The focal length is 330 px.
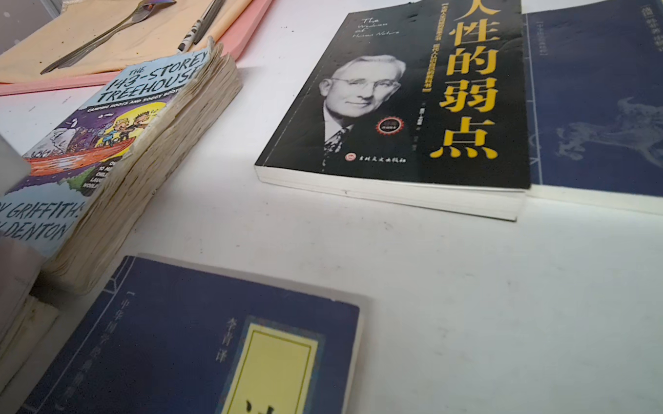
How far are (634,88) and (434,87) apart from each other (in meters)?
0.095

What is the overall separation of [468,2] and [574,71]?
0.411 ft

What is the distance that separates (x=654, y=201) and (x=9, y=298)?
272mm

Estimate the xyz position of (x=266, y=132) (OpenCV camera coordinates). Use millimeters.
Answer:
(-46, -49, 225)

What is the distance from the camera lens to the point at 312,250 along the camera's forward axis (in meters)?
0.160

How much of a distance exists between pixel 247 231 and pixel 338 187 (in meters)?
0.054

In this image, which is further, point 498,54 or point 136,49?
point 136,49

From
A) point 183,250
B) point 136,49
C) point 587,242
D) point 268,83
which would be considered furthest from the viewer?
point 136,49

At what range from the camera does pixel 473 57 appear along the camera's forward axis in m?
0.216

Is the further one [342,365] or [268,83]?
[268,83]

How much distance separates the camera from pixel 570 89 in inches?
7.19

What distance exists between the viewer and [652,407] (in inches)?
4.17

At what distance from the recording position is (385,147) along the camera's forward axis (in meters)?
0.178

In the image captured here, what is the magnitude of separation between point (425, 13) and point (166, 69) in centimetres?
21.8

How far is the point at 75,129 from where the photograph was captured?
0.231m

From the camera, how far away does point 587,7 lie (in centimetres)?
23.6

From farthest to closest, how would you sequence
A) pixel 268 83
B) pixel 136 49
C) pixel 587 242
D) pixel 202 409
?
pixel 136 49
pixel 268 83
pixel 587 242
pixel 202 409

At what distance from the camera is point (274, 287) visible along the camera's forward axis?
138 mm

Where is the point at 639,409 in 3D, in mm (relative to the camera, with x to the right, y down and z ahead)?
(91, 56, 106)

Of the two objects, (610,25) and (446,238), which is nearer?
(446,238)

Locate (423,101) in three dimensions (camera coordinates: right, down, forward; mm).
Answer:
(53, -59, 197)

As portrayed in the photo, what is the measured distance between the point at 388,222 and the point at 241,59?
0.767 ft

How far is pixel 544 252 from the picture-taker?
0.460 ft
